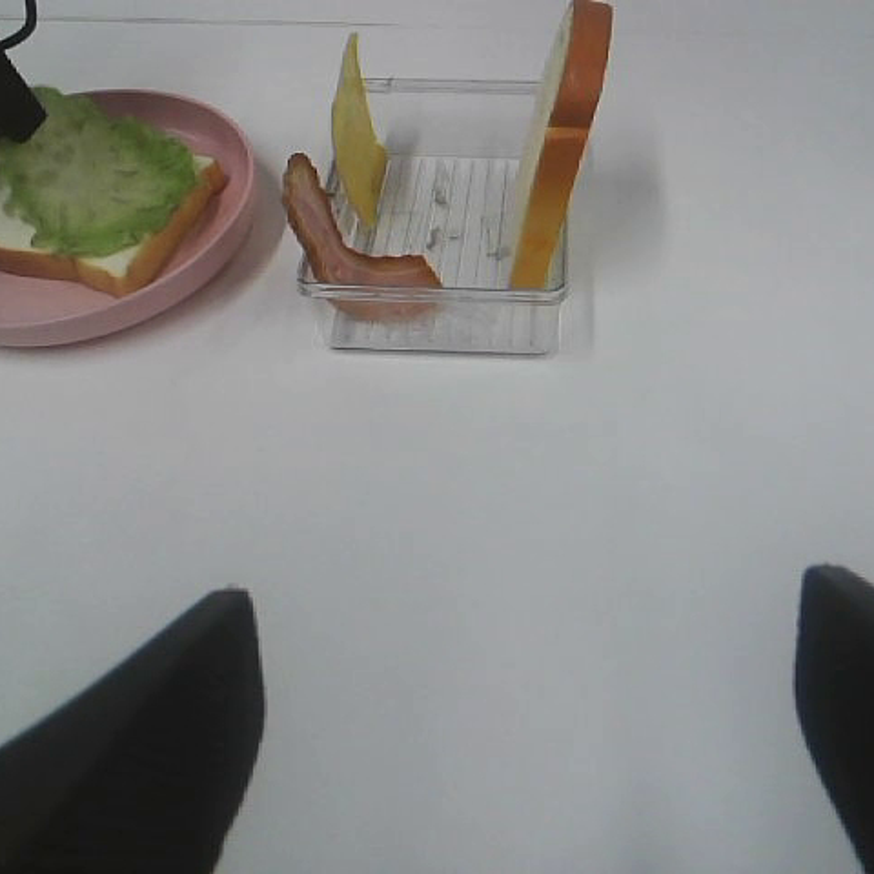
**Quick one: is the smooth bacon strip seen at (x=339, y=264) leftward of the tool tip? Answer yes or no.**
Yes.

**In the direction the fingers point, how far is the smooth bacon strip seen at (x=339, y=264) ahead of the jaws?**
34.5 centimetres along the approach axis.

